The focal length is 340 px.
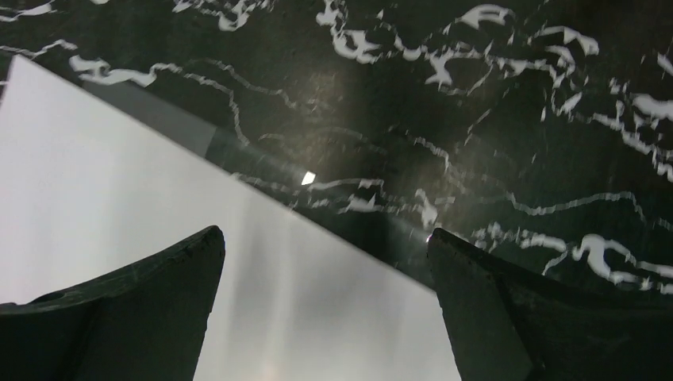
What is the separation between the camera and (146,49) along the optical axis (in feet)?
0.66

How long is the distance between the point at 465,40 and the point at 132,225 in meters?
0.22

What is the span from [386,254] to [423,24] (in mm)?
134

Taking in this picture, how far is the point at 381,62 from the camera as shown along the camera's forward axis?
19.7 cm

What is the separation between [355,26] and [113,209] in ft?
0.59

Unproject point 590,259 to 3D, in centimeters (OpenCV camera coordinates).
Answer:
(15.3, 3.9, 19.8)

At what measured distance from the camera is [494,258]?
106 millimetres

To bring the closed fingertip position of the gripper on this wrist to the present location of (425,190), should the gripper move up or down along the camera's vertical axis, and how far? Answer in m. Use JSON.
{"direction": "up", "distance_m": 0.019}

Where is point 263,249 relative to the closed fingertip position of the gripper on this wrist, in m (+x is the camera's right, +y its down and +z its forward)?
(-0.037, 0.016, 0.056)

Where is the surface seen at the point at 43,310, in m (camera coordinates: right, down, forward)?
(-0.051, 0.021, 0.061)

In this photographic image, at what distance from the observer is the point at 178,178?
0.672 feet

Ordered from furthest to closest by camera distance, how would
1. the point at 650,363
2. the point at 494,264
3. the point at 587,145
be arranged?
the point at 587,145 > the point at 494,264 > the point at 650,363

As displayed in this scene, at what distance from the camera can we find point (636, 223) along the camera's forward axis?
0.644ft

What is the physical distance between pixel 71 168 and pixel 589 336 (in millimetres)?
254

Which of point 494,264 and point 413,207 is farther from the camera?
point 413,207

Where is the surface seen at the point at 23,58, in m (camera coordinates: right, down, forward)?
(-0.185, -0.082, 0.204)

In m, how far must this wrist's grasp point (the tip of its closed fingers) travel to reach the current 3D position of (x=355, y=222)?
0.06

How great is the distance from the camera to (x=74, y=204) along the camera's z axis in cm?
20.8

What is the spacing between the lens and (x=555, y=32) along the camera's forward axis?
0.630 feet

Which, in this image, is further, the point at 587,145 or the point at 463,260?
the point at 587,145

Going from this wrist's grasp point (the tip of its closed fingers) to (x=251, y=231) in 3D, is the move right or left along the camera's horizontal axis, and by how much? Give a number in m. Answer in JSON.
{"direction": "left", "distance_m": 0.044}

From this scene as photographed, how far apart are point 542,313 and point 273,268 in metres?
0.16

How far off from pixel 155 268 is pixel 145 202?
0.13 m

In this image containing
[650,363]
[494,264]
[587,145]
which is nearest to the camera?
[650,363]

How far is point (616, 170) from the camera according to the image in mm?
195

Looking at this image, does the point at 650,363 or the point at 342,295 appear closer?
the point at 650,363

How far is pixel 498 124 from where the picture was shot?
196 mm
